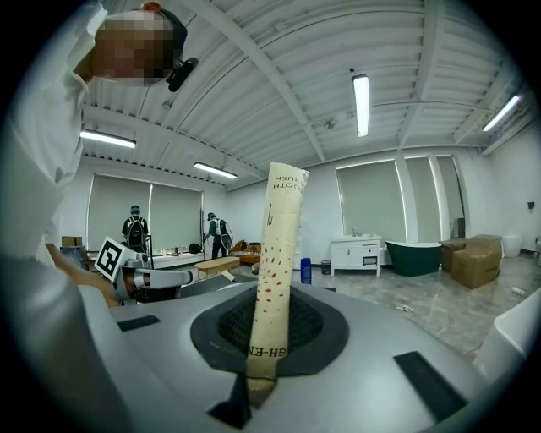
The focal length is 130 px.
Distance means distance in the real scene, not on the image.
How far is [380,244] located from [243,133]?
153.26 inches

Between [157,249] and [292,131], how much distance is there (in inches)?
183.33

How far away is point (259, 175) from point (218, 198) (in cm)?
212.0

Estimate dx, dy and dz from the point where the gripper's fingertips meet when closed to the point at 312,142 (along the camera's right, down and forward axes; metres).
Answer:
(0.805, -1.554, 2.176)

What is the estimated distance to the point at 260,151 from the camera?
2864 millimetres

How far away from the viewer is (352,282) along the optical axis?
6.602 ft

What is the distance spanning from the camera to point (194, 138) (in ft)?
6.82

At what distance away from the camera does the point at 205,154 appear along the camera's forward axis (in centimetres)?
235.4

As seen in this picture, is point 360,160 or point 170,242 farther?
point 170,242

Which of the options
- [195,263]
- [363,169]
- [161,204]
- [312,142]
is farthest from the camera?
[195,263]

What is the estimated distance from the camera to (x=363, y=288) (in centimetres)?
171.8

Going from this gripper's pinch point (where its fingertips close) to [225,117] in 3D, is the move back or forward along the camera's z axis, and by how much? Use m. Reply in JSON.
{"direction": "forward", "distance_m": 1.627}

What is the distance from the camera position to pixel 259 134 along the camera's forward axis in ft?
7.42

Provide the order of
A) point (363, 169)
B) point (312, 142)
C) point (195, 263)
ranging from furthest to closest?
1. point (195, 263)
2. point (363, 169)
3. point (312, 142)

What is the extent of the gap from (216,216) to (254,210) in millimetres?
1597

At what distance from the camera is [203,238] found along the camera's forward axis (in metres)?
4.18

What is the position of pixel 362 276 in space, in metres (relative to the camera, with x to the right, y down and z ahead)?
(1.866, 1.228, 2.193)

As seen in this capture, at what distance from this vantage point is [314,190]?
336.5 cm

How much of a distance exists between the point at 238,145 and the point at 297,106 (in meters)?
1.56

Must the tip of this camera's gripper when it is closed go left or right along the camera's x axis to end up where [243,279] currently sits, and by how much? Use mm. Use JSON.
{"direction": "left", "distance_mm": 203}

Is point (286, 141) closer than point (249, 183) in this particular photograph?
Yes

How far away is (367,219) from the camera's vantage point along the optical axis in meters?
2.66

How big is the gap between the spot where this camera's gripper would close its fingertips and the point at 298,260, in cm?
329.4

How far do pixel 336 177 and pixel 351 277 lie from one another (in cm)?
245.4

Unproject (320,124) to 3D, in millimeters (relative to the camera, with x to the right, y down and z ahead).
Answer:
(903, -1734, 1996)

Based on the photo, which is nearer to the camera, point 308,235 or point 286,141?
point 286,141

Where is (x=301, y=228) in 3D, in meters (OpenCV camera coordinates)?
(0.786, 0.317, 3.415)
